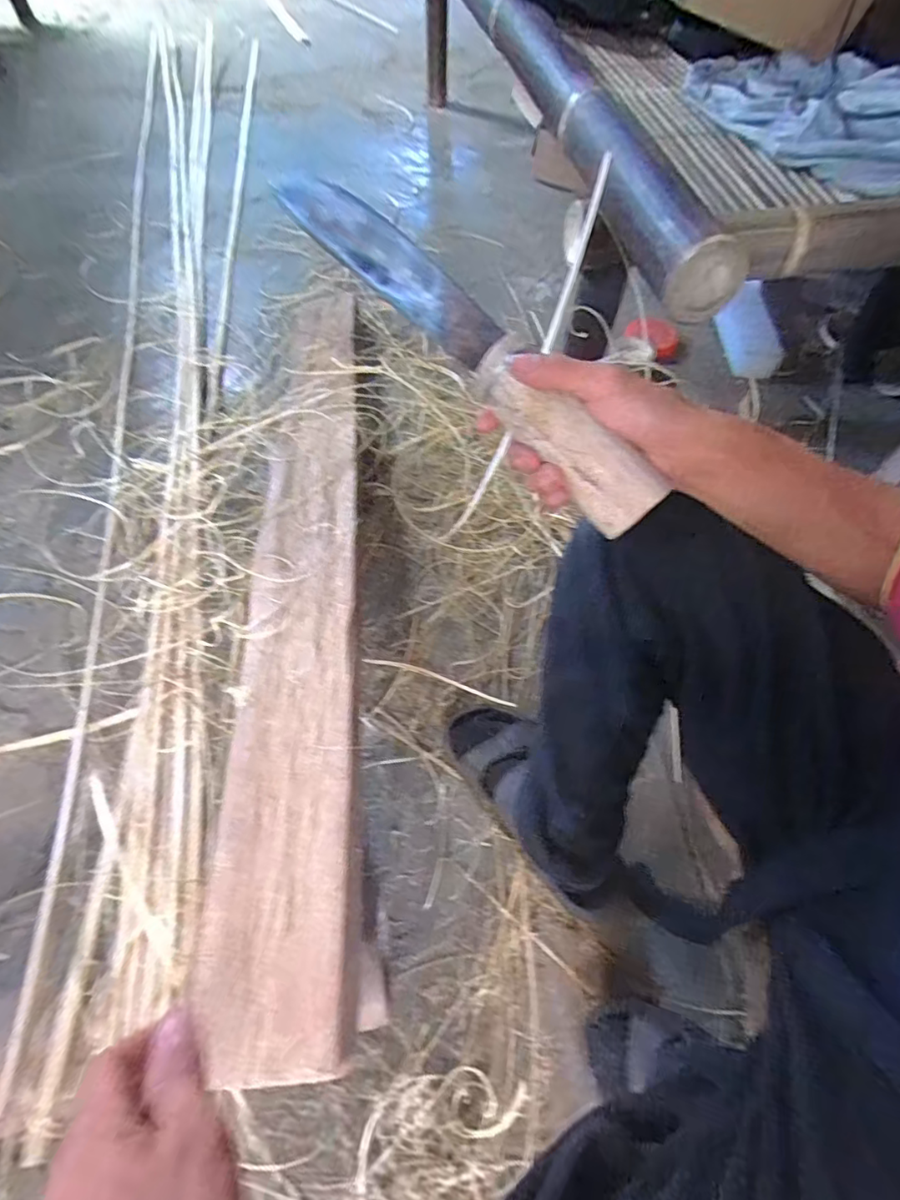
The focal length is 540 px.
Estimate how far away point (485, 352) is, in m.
0.314
